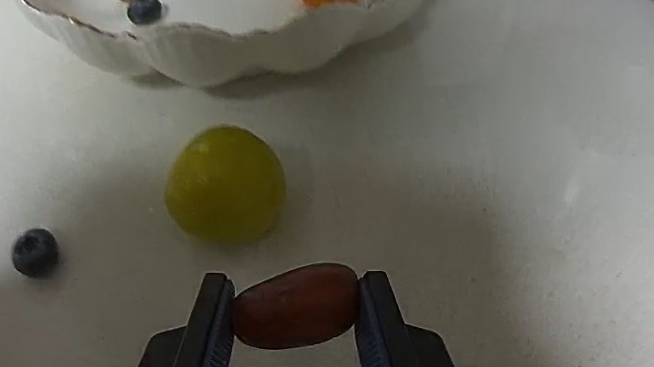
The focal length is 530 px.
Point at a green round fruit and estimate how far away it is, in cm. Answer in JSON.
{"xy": [227, 185], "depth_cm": 19.5}
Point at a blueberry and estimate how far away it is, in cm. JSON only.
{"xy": [33, 251], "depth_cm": 20.5}
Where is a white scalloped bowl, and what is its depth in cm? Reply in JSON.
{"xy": [236, 8], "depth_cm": 33.5}
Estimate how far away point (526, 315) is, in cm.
19.2
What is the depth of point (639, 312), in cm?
18.6
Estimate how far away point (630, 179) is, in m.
0.236
